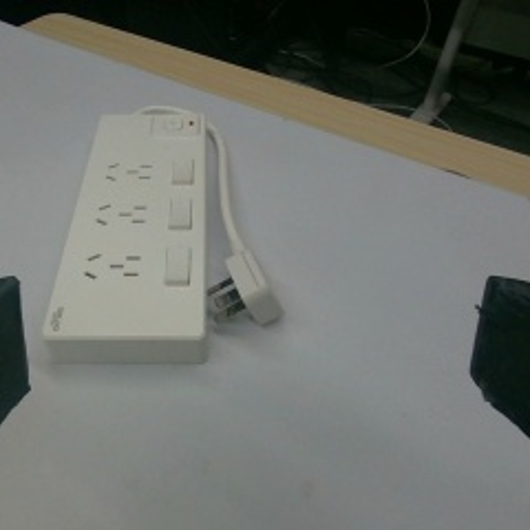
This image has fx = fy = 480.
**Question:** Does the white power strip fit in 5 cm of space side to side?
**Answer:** No.

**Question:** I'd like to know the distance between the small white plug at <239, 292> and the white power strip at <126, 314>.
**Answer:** I get 6.1 cm.

